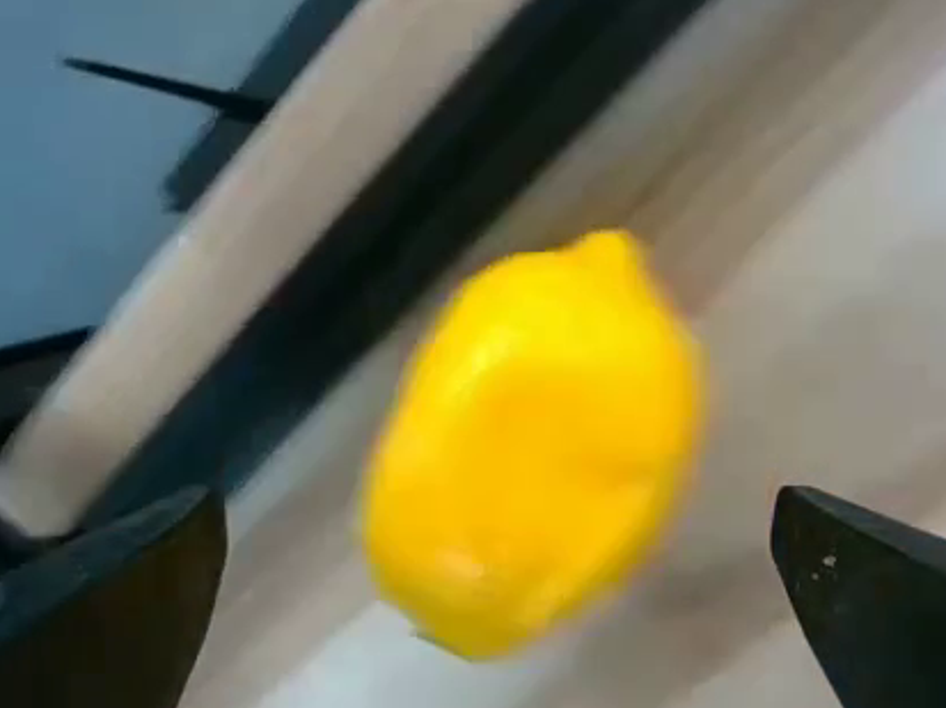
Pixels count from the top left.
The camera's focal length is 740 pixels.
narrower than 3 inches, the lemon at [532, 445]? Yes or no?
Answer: yes
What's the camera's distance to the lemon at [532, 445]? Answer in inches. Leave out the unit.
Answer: 4.1
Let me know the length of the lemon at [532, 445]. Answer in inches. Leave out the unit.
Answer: 2.9
